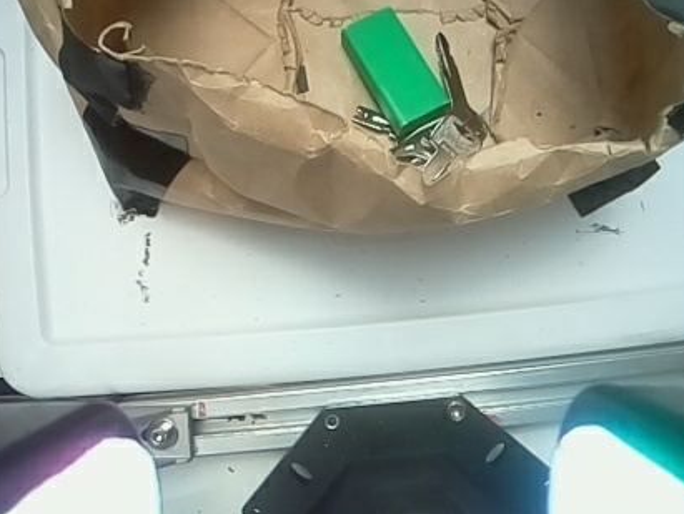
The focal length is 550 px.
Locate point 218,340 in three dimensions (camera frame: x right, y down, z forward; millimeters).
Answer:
(-64, 43, 286)

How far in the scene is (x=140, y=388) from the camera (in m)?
0.28

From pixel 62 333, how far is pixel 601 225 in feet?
0.96

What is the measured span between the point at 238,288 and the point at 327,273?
0.05 metres

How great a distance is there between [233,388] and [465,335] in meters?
0.12

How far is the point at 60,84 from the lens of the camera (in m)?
0.29

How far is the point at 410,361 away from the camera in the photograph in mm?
287

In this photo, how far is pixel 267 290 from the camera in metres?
0.29

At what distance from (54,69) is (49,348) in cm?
15.1

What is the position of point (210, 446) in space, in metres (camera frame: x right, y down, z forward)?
(-0.068, 0.098, 0.284)

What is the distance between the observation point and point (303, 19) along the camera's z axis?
289mm

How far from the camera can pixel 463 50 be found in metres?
0.29

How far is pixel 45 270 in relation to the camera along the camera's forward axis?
0.935 feet

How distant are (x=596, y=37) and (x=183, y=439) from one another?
0.979ft

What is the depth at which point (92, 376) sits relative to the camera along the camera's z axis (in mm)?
284

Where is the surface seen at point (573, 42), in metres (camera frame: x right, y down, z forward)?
(0.121, -0.112, 0.280)

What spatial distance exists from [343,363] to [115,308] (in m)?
0.12

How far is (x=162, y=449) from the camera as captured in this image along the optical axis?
0.922 feet
